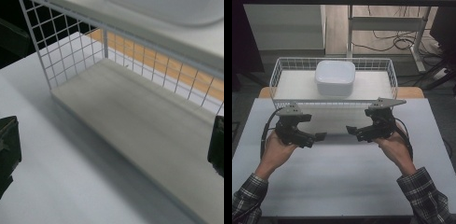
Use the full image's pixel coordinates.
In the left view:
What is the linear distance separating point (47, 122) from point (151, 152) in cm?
18.7

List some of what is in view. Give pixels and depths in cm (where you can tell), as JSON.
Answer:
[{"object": "basket", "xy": [71, 42]}, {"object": "container", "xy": [183, 10], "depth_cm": 14.1}]

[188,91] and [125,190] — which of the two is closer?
[125,190]

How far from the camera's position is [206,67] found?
129 millimetres

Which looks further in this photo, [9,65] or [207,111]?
[9,65]

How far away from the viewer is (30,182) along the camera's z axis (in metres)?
0.282

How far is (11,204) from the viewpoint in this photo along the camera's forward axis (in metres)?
0.261

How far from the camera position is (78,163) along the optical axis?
30.1cm

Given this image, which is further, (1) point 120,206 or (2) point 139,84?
(2) point 139,84

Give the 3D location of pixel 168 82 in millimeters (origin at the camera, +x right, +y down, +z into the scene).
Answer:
(111, -58, 412)

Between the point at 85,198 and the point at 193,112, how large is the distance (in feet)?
0.698

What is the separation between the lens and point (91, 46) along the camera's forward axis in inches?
20.45

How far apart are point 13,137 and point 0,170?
0.045ft

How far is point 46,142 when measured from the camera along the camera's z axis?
327 millimetres

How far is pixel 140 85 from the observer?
38.6cm

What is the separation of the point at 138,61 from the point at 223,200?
31.8 centimetres

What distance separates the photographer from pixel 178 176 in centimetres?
26.6

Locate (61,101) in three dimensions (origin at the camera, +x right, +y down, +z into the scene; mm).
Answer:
(-92, -20, 369)
